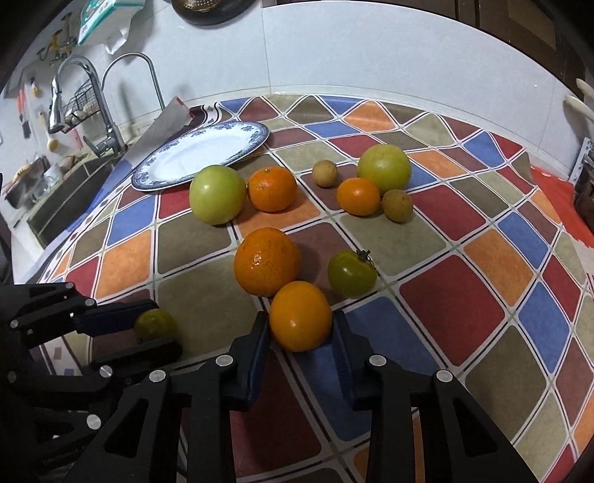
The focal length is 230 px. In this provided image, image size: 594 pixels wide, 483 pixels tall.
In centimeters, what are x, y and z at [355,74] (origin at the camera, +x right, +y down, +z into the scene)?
(9.9, -32.9, 30.8)

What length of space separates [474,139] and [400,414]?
1.427ft

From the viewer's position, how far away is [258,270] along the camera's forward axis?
12.3 cm

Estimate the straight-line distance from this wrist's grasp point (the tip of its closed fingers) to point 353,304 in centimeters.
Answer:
3.3

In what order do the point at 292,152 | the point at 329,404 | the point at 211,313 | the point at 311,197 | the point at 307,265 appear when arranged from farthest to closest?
the point at 292,152 → the point at 311,197 → the point at 307,265 → the point at 211,313 → the point at 329,404

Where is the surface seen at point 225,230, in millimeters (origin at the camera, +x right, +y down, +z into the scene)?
(-63, -21, 184)

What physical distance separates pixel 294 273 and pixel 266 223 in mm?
73

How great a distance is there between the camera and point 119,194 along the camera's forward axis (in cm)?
26.3

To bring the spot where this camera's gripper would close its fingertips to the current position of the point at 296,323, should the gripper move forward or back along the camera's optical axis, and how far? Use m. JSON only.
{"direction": "back", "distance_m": 0.026}

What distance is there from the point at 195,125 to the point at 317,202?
421 millimetres

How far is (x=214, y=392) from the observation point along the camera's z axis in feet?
0.199

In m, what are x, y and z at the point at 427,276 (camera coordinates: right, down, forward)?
(0.089, 0.015, 0.144)

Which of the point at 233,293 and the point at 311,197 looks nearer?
the point at 233,293

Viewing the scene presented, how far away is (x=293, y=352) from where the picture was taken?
111 mm

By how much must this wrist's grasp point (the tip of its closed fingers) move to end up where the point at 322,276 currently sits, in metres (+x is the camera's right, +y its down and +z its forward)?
(0.014, -0.023, 0.021)

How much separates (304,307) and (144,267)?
0.492 ft

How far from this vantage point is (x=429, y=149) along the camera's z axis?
0.278 meters

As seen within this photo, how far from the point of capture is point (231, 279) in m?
0.153

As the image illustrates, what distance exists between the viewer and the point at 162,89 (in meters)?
0.401

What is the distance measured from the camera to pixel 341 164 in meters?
0.244

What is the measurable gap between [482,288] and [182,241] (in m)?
0.249

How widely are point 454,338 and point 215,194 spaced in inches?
7.68

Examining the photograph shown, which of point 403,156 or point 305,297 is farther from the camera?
point 403,156

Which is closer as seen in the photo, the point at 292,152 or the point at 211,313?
the point at 211,313

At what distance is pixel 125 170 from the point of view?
335 mm

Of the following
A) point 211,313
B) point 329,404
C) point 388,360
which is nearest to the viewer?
point 388,360

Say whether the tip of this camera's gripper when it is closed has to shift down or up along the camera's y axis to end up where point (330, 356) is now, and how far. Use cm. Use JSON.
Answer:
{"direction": "down", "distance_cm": 1.8}
